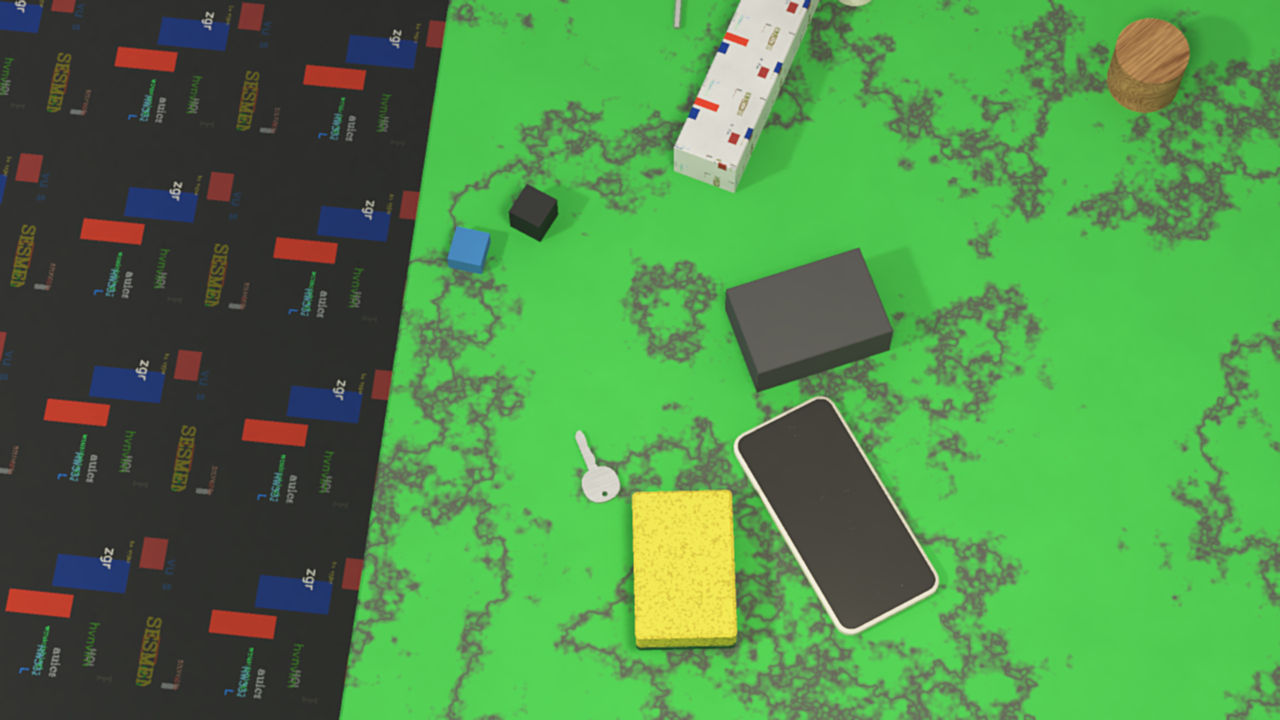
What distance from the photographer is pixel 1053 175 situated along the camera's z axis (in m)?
2.012

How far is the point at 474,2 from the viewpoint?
6.775ft

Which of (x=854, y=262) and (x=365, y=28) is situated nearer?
(x=854, y=262)

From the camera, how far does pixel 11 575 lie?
2.644 m

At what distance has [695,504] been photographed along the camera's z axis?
1.892 m

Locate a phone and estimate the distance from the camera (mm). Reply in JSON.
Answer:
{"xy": [836, 516], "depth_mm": 1910}

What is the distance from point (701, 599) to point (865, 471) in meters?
0.145

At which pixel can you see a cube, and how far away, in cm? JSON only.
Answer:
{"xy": [533, 212], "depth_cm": 197.6}

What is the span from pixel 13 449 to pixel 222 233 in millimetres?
282

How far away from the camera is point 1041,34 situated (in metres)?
2.053

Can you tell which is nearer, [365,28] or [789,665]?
[789,665]

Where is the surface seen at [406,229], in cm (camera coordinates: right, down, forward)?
(-22.1, -12.3, 277.2)

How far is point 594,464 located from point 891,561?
0.205 metres

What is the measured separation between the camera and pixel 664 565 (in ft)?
6.157

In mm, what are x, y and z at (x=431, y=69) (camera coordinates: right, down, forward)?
(-201, -281, 2837)

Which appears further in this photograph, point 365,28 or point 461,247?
point 365,28

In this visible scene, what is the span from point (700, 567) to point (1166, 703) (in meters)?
0.309

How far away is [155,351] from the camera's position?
272.6 centimetres

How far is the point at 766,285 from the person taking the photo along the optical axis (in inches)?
76.50
